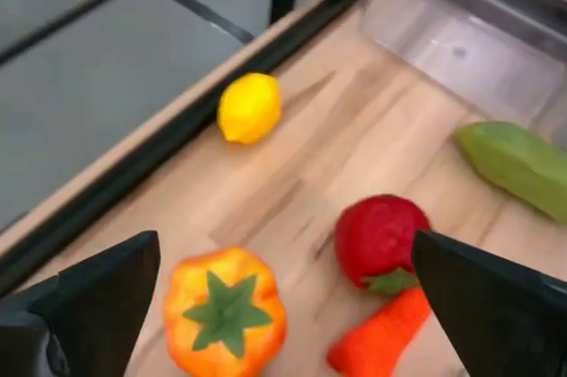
Q: With a tolerance of 0.011 m, is the gripper pointed at the lemon?
[a] Yes
[b] No
A: [b] No
Q: Estimate the camera's range to the red fruit located at (381, 222).
[a] 0.347 m
[b] 0.224 m
[c] 0.144 m
A: [b] 0.224 m
Q: The orange carrot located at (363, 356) — how much sideways and how much up or down to line up?
[a] 0.055 m right; 0.111 m up
[b] 0.055 m left; 0.111 m up
[c] 0.055 m left; 0.111 m down
[d] 0.055 m right; 0.111 m down
A: [d] 0.055 m right; 0.111 m down
Q: Along the approach direction, how far is the orange carrot past the fingertips?
[a] 0.124 m
[b] 0.064 m
A: [b] 0.064 m
Q: pointing at the orange-yellow tomato located at (227, 302): required horizontal and vertical move
[a] 0.025 m left; 0.073 m up
[b] 0.025 m left; 0.073 m down
[c] 0.025 m right; 0.073 m up
[d] 0.025 m right; 0.073 m down
A: [b] 0.025 m left; 0.073 m down
Q: Is the gripper more to the left than the red fruit located at (381, 222) is?
[a] Yes
[b] No
A: [a] Yes
Q: From the fingertips, how far forward (along the gripper axis) is the lemon?
[a] 0.399 m
[b] 0.094 m
[c] 0.046 m
[d] 0.194 m
A: [d] 0.194 m
Q: How much farther forward along the gripper's pointing direction is the orange-yellow tomato located at (227, 302) than the fingertips?
[a] 0.066 m
[b] 0.015 m
[c] 0.031 m
A: [a] 0.066 m
